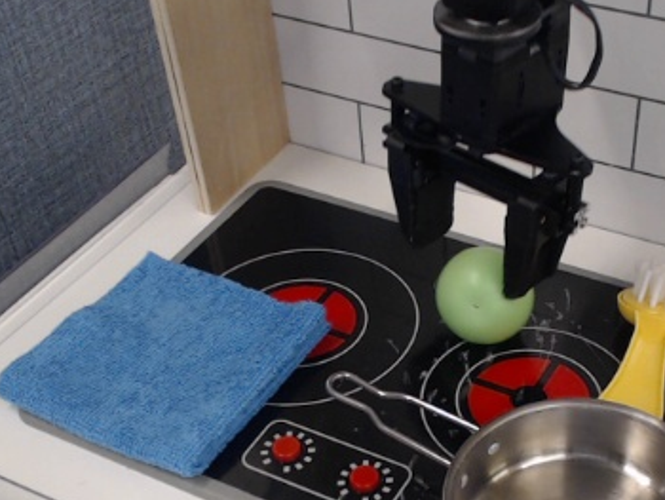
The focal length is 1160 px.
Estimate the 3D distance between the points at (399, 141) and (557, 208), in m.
0.077
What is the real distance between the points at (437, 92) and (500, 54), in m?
0.058
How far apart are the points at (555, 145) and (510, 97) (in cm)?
2.5
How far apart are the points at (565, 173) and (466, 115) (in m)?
0.046
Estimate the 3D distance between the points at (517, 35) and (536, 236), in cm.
7.6
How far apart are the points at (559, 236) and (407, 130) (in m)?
0.077
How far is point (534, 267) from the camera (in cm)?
46.3
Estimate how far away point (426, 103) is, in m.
0.467
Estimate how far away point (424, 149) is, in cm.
48.0
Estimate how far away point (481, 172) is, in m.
0.464
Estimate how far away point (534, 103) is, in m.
0.453
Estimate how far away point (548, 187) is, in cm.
44.2
